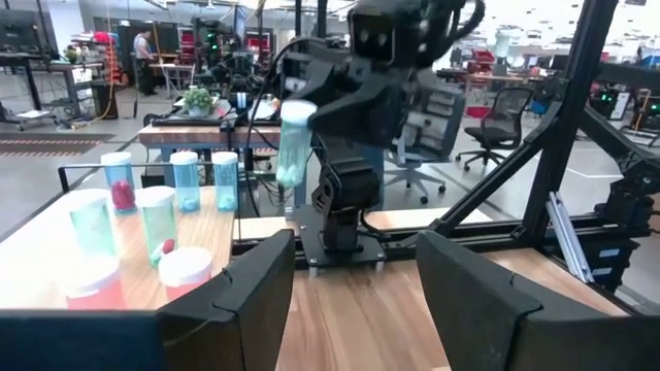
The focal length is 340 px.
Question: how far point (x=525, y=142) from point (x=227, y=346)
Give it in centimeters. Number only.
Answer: 59.5

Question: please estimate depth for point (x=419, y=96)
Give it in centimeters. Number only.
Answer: 29.1

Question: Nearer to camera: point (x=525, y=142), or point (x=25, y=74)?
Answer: point (x=525, y=142)

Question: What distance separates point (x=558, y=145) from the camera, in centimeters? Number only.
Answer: 54.0

